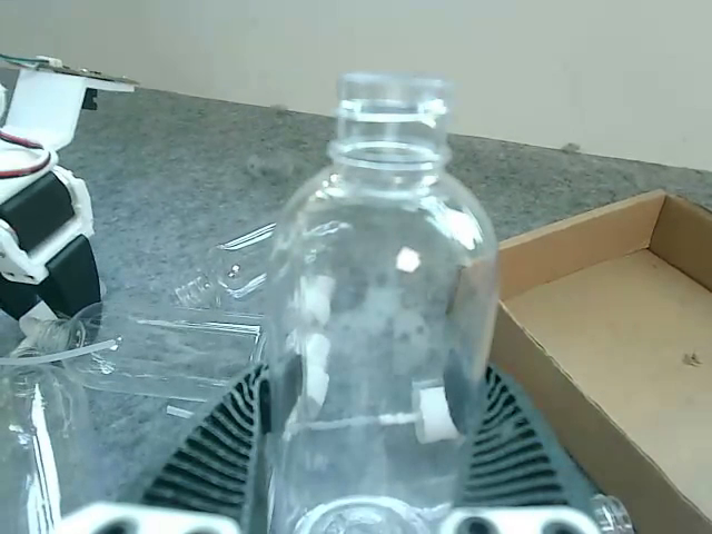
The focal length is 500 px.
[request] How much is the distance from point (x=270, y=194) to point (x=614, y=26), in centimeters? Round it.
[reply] 28 centimeters.
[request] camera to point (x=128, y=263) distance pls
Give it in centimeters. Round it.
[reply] 32 centimeters.
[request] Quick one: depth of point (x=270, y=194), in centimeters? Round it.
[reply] 38 centimeters.
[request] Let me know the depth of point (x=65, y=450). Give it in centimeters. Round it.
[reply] 22 centimeters.
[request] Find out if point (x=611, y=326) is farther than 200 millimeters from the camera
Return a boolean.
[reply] True
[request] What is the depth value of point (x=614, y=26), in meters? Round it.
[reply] 0.37 meters.
